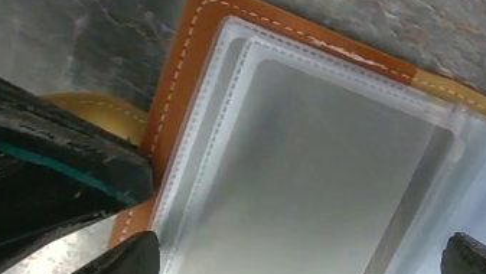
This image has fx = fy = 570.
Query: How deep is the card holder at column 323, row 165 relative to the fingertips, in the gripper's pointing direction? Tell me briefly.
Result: About 1.9cm.
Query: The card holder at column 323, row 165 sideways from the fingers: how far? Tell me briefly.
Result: 0.7cm to the right.
